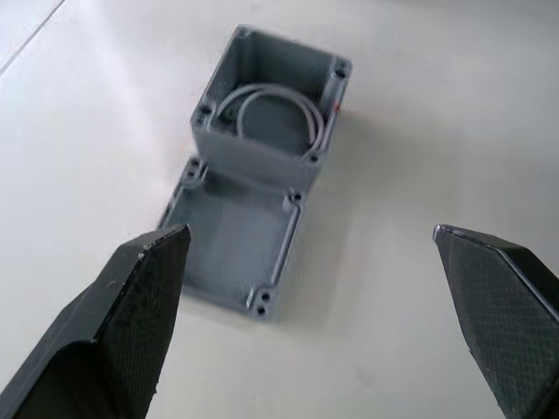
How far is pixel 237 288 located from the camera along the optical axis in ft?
0.647

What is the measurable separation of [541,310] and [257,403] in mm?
149

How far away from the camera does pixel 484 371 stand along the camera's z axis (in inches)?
3.07

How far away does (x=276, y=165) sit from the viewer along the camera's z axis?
19.6 centimetres

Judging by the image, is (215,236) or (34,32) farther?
(34,32)

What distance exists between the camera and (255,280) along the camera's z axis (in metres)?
0.200

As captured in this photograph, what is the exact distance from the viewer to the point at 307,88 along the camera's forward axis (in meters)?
0.226

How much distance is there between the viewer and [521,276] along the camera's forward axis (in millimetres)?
66

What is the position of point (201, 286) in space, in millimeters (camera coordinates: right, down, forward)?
(-43, 43, 196)

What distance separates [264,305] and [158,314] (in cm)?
12.6

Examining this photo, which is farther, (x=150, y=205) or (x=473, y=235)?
(x=150, y=205)

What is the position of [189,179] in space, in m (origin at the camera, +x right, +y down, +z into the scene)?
(-0.055, -0.019, 0.216)

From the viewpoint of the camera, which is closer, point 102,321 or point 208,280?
point 102,321

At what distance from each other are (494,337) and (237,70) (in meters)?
0.204

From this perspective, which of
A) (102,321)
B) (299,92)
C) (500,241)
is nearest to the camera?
(102,321)

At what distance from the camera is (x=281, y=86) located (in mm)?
231

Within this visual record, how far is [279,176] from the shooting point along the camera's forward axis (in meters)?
0.205

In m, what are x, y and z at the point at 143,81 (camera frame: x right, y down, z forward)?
(-0.095, -0.090, 0.245)

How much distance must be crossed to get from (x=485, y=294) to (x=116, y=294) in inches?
2.98

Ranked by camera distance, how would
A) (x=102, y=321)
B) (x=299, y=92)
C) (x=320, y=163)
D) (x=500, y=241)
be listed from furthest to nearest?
(x=299, y=92), (x=320, y=163), (x=500, y=241), (x=102, y=321)

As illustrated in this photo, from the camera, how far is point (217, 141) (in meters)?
0.192

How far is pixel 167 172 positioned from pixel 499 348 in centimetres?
19.9

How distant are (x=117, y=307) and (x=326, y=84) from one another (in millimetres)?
188
